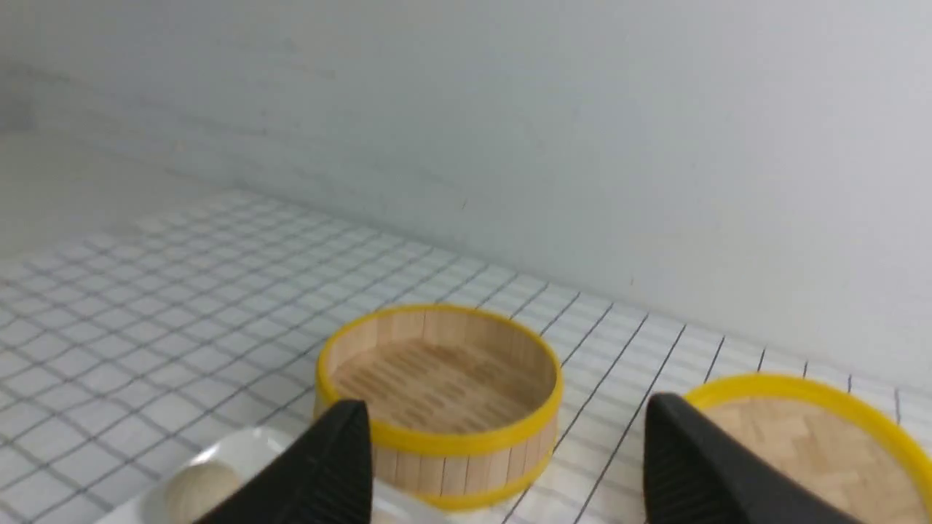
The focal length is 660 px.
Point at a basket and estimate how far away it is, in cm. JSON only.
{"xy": [451, 370], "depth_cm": 65.6}
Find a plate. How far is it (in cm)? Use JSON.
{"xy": [250, 446], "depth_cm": 54.3}
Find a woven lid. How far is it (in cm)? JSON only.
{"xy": [823, 452], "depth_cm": 54.3}
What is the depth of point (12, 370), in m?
0.640
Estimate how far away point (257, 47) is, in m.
1.058
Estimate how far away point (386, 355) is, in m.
0.671
